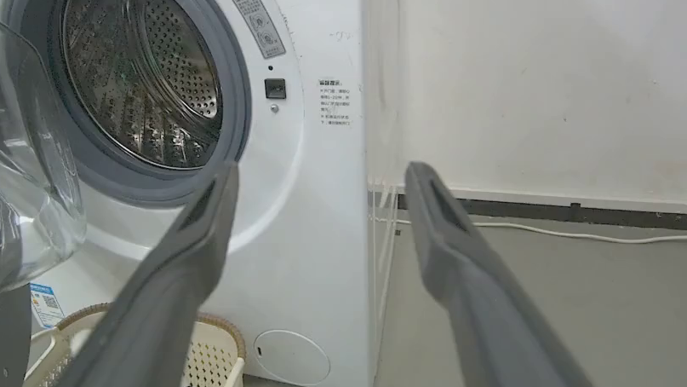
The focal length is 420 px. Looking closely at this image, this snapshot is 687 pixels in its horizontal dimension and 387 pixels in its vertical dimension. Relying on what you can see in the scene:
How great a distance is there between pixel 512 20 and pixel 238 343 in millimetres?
755

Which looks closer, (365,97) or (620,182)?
(365,97)

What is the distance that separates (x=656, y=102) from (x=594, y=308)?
16.62 inches

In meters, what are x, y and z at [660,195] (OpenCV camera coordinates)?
(0.675, 0.003, 0.936)

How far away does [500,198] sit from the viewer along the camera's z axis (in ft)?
3.287

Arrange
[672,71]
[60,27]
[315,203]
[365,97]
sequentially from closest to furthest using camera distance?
[365,97] < [315,203] < [60,27] < [672,71]

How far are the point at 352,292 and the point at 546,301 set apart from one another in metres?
0.470

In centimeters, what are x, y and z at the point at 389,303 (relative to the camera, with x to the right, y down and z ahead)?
(8.3, 20.6, 82.3)

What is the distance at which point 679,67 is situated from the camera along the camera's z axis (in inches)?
31.80

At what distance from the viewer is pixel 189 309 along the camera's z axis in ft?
0.259

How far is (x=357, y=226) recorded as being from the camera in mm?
471

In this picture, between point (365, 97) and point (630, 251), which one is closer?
point (365, 97)

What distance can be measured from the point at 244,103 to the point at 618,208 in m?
0.879

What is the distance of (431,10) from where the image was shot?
32.53 inches

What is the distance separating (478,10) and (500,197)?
423 millimetres

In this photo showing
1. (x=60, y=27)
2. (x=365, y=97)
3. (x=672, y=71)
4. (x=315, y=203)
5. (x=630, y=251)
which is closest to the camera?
(x=365, y=97)

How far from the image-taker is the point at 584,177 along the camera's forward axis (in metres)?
0.945

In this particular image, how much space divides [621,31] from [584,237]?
1.428 feet

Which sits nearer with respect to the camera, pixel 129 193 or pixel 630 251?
pixel 129 193

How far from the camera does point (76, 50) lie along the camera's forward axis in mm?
564

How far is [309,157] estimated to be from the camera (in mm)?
438

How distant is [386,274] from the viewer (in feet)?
2.410

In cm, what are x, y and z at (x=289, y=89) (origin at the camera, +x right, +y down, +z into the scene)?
(-5.6, -10.8, 42.3)
